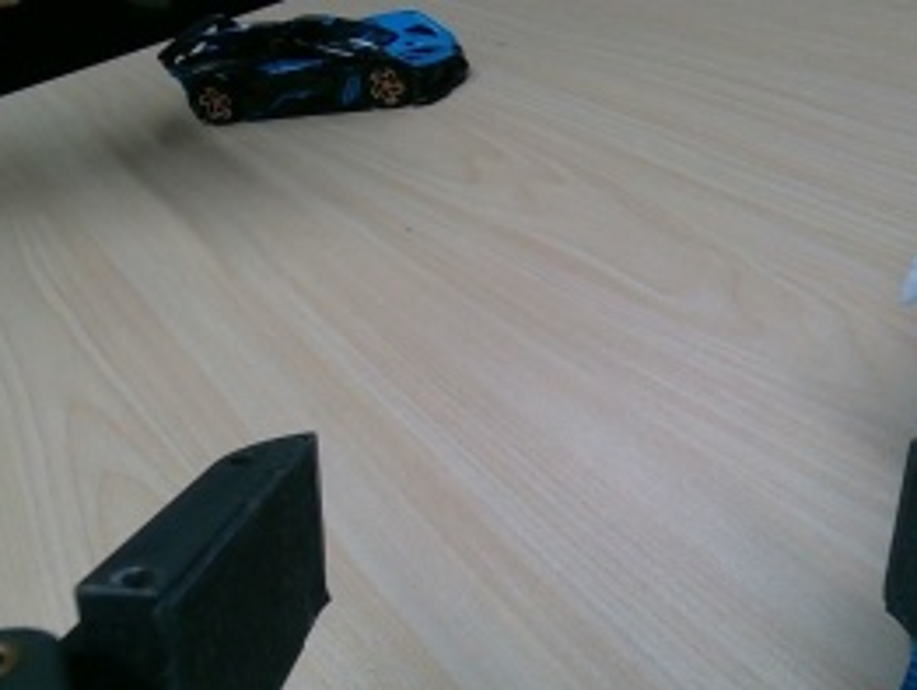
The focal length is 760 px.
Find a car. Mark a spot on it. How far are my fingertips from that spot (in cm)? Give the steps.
Where the fingertips would meet: pixel (591, 464), depth: about 11.2 cm
Car: pixel (313, 61), depth: about 36.5 cm
Forward = object depth - fingertip depth = 36.5 - 11.2 = 25.3 cm
Right of the fingertips: about -11.4 cm
Down from the fingertips: about -18.0 cm
Total distance = sqrt(forward^2 + right^2 + down^2) = sqrt(25.3^2 + (-11.4)^2 + (-18.0)^2) = 33.1 cm
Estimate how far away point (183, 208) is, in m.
0.325
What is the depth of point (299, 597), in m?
0.088
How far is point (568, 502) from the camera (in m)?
0.182
